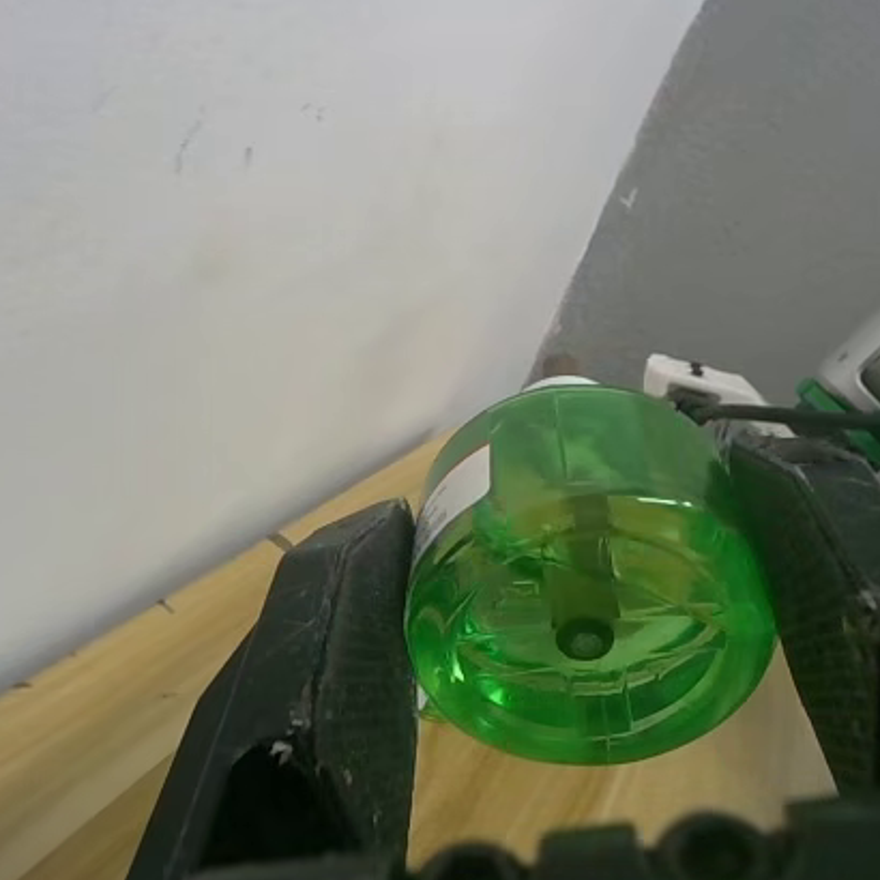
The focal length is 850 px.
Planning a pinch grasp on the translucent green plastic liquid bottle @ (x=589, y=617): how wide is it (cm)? Something like 3.8 centimeters.
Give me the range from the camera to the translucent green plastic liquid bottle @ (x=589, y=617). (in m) 0.095 meters.
